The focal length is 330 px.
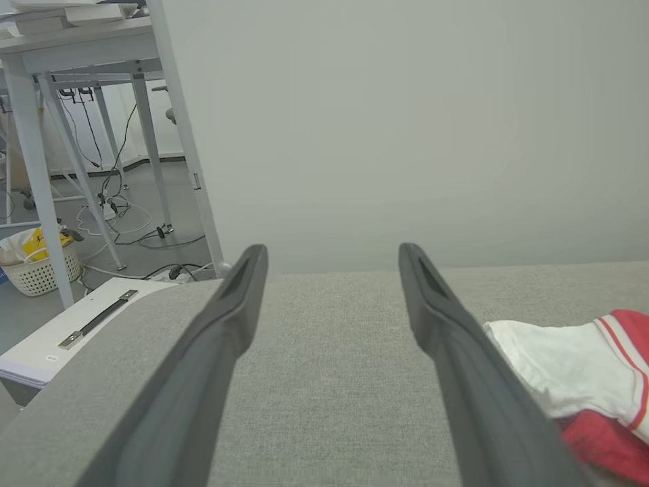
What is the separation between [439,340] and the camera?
0.248 ft

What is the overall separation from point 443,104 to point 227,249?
52.1 cm

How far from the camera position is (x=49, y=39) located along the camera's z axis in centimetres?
63.1

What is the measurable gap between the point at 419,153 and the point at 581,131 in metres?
0.27

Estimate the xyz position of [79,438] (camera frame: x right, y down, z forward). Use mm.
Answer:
(-205, 164, 269)

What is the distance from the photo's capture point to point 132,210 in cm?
191.0

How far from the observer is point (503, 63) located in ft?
1.66

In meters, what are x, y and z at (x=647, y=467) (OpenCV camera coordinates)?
(0.193, 0.134, 0.190)

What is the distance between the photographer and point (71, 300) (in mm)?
982

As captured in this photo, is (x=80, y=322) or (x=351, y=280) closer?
(x=351, y=280)

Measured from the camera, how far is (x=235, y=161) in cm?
63.3

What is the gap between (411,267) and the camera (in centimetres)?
9.4

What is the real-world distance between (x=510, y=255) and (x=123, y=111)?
3.06 m

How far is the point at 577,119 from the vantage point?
0.53 m

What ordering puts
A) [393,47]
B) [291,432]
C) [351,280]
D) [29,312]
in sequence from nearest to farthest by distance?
[291,432] → [351,280] → [393,47] → [29,312]

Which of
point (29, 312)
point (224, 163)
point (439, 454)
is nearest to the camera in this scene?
point (439, 454)

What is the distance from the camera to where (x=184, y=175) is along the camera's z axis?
2.56 meters

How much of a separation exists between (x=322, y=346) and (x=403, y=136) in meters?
0.41

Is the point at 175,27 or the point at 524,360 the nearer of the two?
the point at 524,360

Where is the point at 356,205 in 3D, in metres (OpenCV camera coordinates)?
(0.063, -0.075, 0.649)

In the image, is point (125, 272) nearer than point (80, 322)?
No

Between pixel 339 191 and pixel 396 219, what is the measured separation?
12.5cm

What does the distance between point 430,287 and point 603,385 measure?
22.6 cm
